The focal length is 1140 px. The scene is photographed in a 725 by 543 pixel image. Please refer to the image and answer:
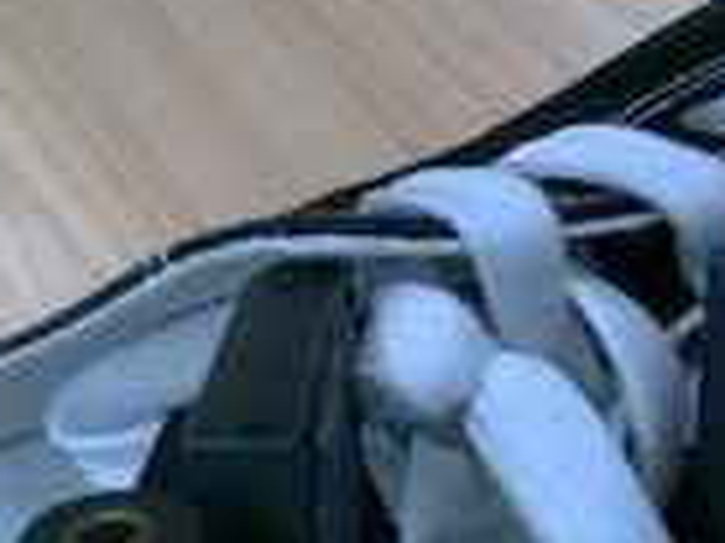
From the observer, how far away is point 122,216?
0.630 feet

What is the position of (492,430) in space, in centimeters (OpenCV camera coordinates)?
(1.1, 1.3, 9.0)

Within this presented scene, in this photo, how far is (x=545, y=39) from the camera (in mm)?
194

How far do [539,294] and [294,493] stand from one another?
0.037 metres

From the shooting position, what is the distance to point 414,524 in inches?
4.50

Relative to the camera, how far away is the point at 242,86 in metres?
0.196

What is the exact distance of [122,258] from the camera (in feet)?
0.624

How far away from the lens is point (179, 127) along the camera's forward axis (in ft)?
0.640

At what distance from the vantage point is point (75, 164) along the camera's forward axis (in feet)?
0.640

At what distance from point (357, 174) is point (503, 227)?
93mm

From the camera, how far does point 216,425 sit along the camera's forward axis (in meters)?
0.075

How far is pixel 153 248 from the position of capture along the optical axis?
7.49 inches

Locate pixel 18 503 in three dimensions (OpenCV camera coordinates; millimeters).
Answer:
(-50, 34, 169)

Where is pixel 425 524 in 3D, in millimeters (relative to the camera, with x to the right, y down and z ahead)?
(6, 25, 114)
